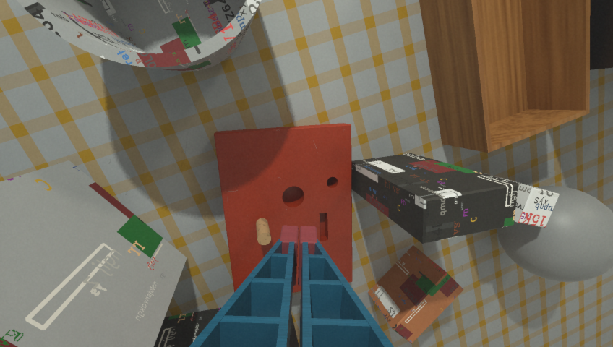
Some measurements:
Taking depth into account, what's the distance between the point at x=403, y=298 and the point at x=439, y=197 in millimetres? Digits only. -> 109
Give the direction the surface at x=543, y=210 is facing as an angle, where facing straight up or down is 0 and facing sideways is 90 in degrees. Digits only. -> 0
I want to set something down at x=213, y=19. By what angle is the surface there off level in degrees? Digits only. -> 0
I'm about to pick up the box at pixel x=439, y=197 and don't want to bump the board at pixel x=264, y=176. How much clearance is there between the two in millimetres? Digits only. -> 4
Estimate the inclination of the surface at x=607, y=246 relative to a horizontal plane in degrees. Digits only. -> 11
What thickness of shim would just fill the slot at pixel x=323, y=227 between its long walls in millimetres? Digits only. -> 5
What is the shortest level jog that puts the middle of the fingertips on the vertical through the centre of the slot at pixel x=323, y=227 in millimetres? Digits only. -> 29
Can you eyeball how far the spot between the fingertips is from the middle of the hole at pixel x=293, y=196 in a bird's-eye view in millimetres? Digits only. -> 10
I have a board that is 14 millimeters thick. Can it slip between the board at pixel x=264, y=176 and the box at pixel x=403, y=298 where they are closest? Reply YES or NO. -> YES.
